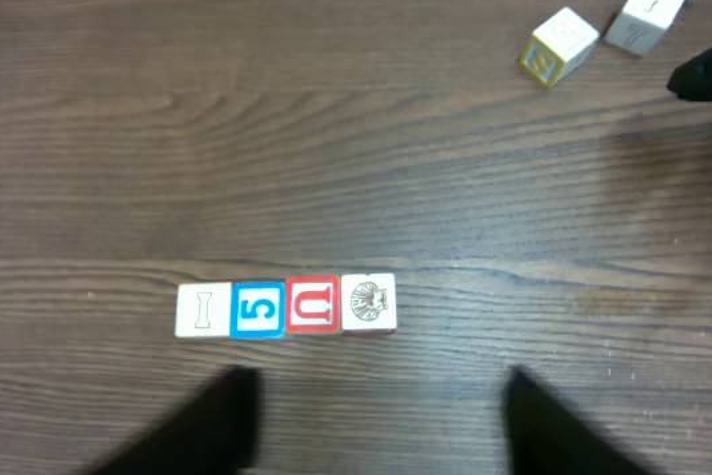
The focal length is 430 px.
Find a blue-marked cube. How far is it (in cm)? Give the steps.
Location: (256, 295)
Endpoints: (258, 282), (258, 338)
Apparent span = 338 - 282 = 56 px
Physical span ≈ 3.0 cm
Distance = focal length * physical span / apparent span = 430 * 3.0 / 56 = 23.0 cm
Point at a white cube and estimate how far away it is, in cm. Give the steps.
Location: (370, 315)
Endpoints: (369, 274), (369, 331)
Apparent span = 331 - 274 = 57 px
Physical span ≈ 3.1 cm
Distance = focal length * physical span / apparent span = 430 * 3.1 / 57 = 23.4 cm
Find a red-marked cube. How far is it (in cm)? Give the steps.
Location: (314, 316)
Endpoints: (312, 276), (312, 334)
Apparent span = 334 - 276 = 58 px
Physical span ≈ 3.1 cm
Distance = focal length * physical span / apparent span = 430 * 3.1 / 58 = 23.0 cm
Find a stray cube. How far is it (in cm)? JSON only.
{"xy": [562, 42], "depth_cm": 27.1}
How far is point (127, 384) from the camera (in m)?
0.257
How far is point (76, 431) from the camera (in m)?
0.252
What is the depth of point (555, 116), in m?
0.291
